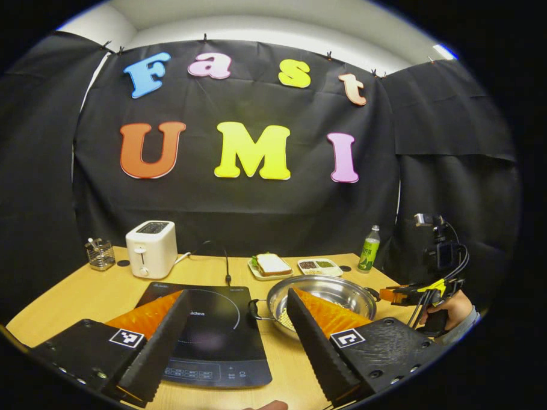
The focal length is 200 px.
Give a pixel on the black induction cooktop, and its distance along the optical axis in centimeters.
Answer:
(215,327), 29.9 centimeters

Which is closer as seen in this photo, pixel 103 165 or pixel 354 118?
pixel 103 165

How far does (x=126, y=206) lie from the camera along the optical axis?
69.6cm

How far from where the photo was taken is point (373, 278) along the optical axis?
62.8 centimetres

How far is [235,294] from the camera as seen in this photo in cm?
44.0

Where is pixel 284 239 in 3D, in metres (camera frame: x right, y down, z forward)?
(0.057, 0.193, 0.938)

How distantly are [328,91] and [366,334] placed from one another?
1.194 m

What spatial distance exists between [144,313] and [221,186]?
796 millimetres

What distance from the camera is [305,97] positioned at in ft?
2.970

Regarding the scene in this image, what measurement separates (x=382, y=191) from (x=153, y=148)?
4.139 ft

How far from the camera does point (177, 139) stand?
769 millimetres

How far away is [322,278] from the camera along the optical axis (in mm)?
496

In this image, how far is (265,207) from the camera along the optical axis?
2.942 feet

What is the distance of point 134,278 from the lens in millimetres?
448

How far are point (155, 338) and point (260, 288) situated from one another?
0.538 m

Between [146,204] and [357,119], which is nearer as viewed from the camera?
[146,204]

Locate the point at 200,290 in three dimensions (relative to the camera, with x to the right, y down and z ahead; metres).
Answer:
(-0.185, 0.255, 0.430)

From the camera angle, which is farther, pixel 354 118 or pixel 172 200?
pixel 354 118
